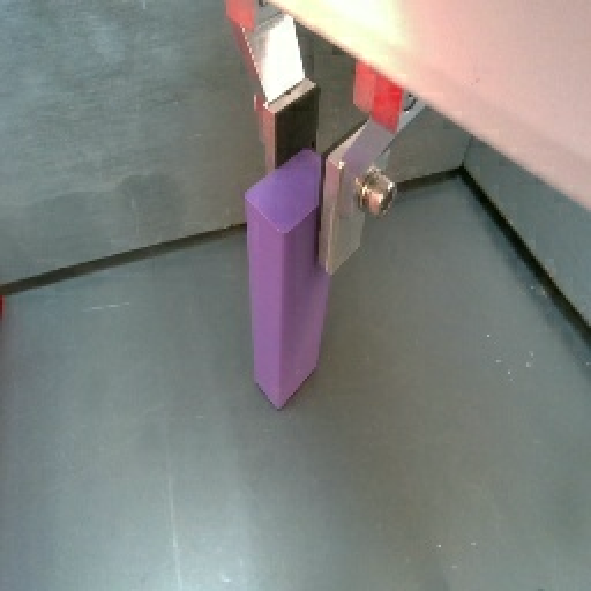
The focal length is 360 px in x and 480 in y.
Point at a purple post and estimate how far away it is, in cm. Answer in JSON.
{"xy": [287, 287], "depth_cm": 14.4}
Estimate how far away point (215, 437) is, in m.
0.191
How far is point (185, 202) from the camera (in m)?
0.252
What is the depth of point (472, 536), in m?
0.167
